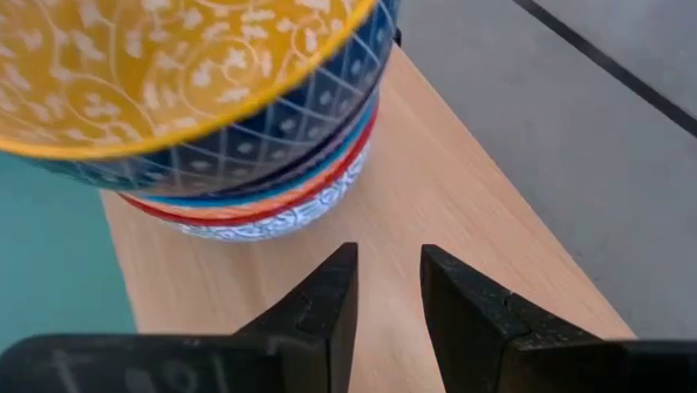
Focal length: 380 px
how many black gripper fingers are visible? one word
Two

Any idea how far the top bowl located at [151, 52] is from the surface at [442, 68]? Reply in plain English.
Straight line: 142cm.

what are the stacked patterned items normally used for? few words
serving or holding food

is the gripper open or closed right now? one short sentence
The gripper is open.

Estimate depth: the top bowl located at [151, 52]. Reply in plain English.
About 15cm.

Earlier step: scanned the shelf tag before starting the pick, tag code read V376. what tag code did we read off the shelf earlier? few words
tag code V376

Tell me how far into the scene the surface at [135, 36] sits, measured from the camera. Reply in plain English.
I'd say 15cm.

